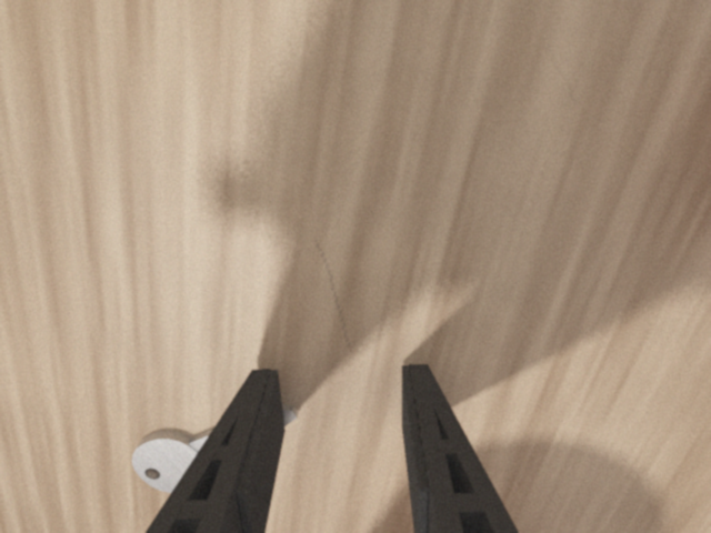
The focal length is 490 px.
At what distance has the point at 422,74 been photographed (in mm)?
83

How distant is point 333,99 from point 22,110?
0.06 m

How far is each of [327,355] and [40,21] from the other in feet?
0.27

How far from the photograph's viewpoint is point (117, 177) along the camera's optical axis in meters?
0.09

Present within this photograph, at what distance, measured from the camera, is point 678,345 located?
0.344 ft

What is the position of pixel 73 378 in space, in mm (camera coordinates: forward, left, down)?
(115, 66, 26)

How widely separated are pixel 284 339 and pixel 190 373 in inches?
0.97

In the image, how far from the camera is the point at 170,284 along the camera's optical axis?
103 mm

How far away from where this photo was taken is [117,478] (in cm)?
12.9

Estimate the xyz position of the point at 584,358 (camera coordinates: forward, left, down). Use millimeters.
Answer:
(107, -50, 20)

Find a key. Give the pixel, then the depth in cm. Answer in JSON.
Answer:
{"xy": [174, 454], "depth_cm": 12.1}

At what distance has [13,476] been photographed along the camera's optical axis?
0.428 ft

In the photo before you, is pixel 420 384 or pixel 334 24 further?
pixel 420 384

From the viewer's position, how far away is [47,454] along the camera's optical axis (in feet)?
0.41

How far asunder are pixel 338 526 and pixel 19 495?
0.286 ft

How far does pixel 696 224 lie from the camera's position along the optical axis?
0.305 feet
